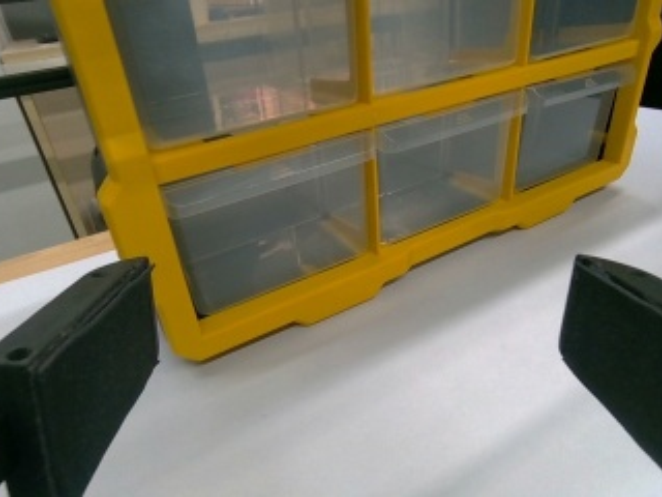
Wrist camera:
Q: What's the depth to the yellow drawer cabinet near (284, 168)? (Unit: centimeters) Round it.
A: 22 cm
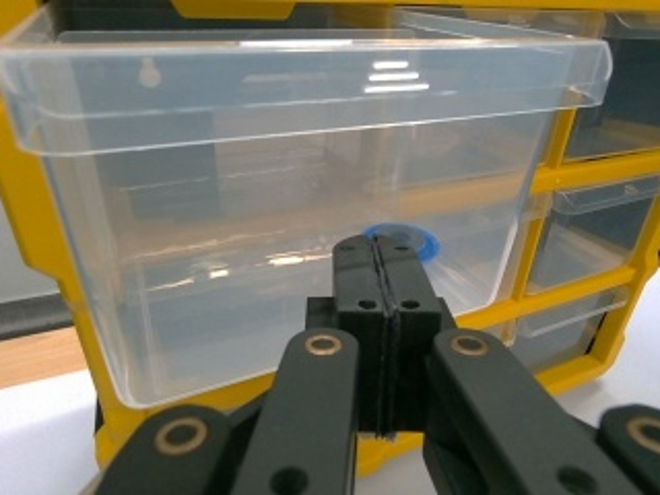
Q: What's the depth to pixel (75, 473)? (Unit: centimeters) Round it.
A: 31 cm
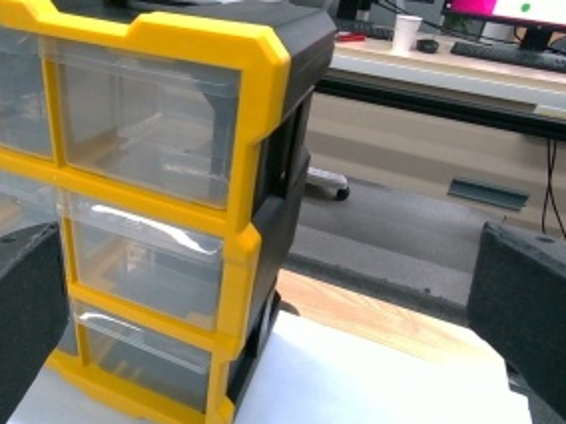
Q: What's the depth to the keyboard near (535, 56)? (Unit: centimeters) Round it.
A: 140 cm
